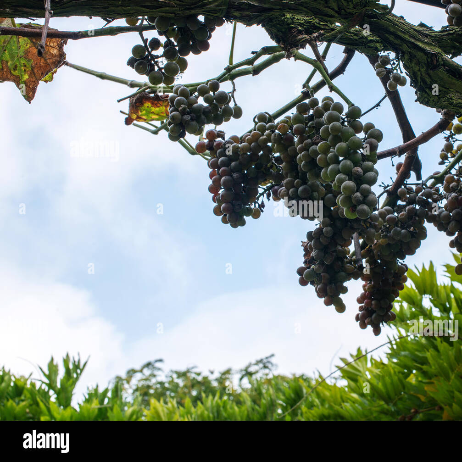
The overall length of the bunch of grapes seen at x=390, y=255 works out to 164 mm.
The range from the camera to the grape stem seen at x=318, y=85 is 694 mm.
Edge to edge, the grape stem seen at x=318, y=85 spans 8 mm.
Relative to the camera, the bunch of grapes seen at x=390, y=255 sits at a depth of 685 mm.
